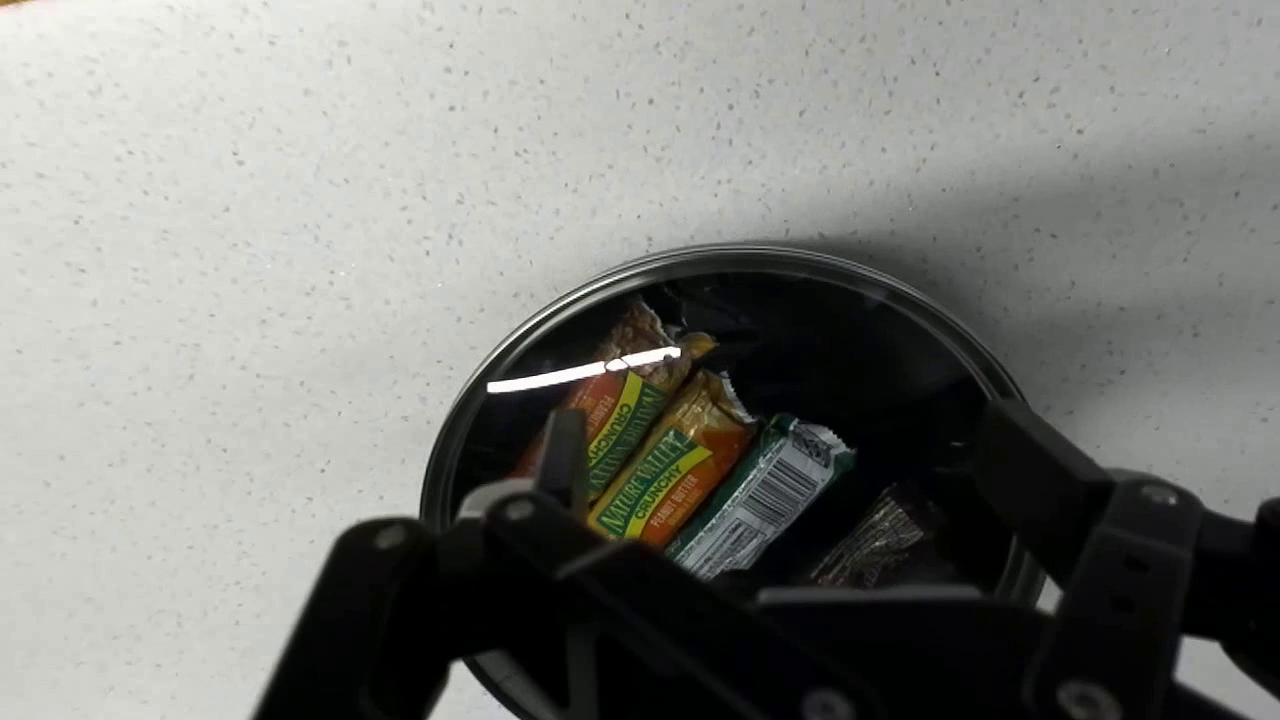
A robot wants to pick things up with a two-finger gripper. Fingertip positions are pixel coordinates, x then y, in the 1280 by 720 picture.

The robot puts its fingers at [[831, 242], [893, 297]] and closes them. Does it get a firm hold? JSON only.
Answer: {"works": false, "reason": "too_narrow"}

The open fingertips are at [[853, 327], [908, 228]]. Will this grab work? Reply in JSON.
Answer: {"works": true}

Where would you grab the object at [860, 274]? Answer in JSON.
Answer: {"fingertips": [[845, 304], [881, 234]]}

